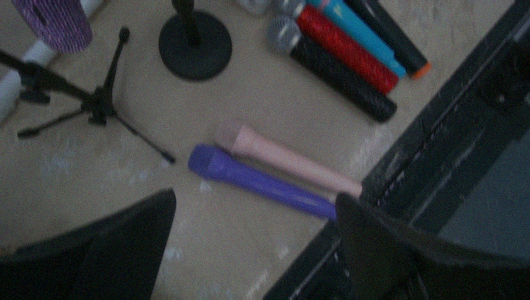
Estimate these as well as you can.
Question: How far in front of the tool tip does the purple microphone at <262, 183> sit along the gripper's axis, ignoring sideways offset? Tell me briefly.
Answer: 14.2cm from the fingertips.

